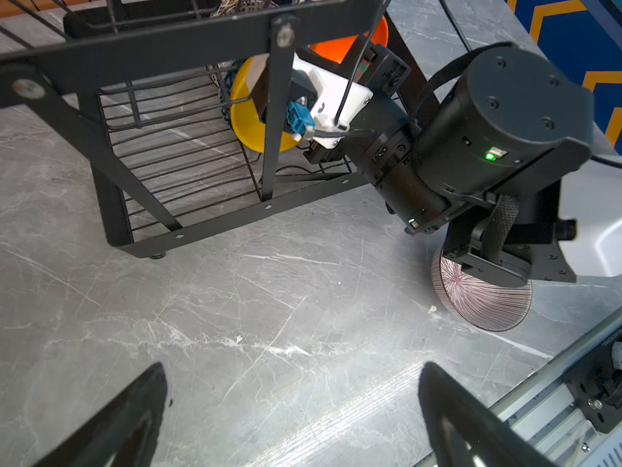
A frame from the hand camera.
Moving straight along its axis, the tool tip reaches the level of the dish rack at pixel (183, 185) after 0.259 meters.
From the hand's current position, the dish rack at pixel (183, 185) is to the left.
